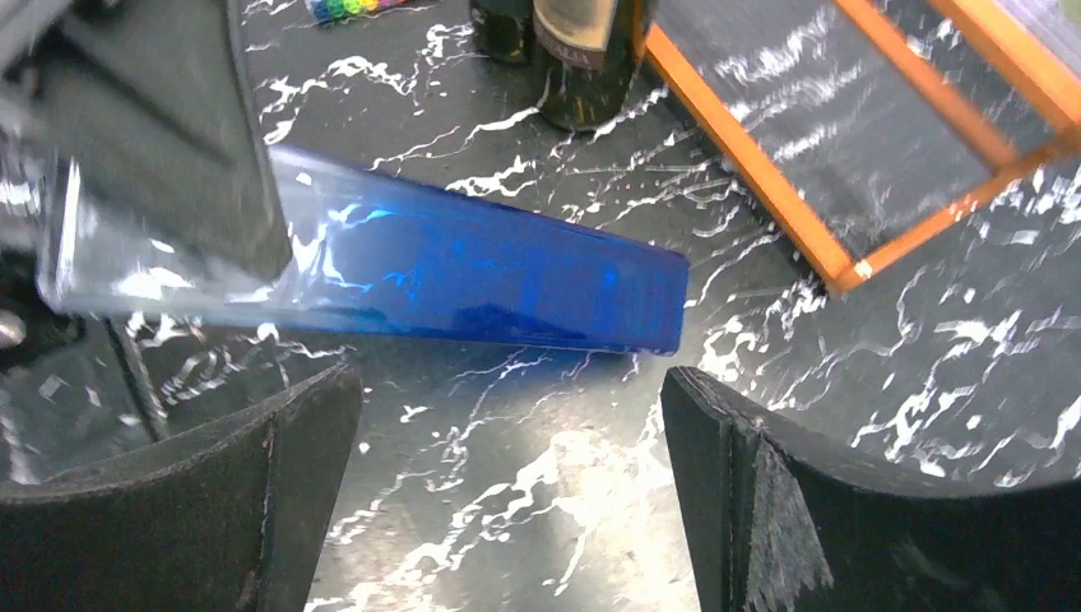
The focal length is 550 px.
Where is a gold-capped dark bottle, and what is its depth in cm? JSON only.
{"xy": [590, 31], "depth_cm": 31.0}
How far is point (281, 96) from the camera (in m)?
0.401
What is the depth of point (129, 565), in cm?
6.4
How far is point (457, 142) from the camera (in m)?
0.398
